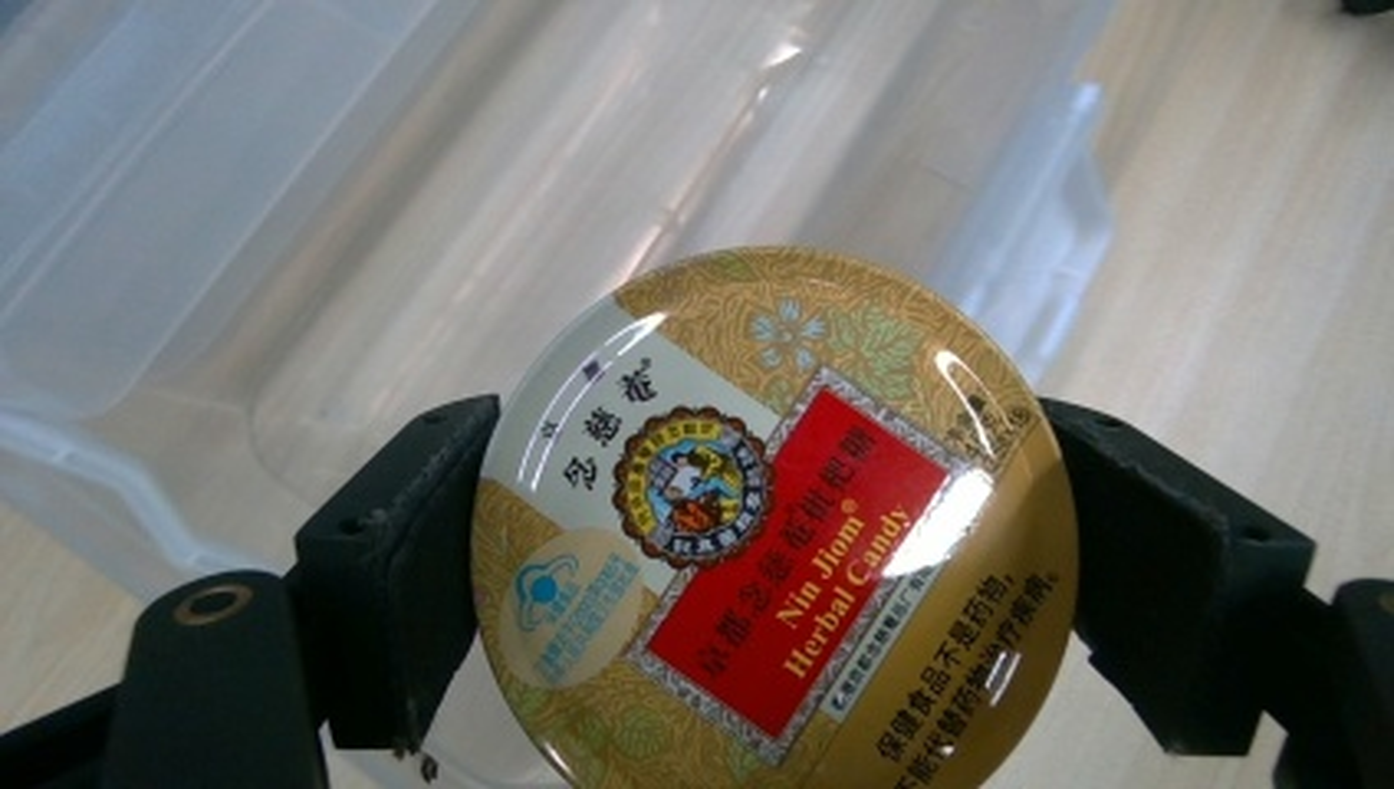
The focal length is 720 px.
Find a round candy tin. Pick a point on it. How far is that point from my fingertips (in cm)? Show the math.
Where the fingertips would meet: at (758, 442), depth ≈ 11.4 cm
Round candy tin: at (777, 511), depth ≈ 7.8 cm
Ahead = object depth - fingertip depth = 7.8 - 11.4 = -3.6 cm
Right of the fingertips ≈ -0.1 cm
Down from the fingertips ≈ 0.5 cm
Straight-line distance = √(ahead² + right² + down²) = √((-3.6)² + (-0.1)² + 0.5²) = 3.6 cm
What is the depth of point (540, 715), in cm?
7.8
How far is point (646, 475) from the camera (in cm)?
7.9
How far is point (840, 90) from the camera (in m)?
0.266
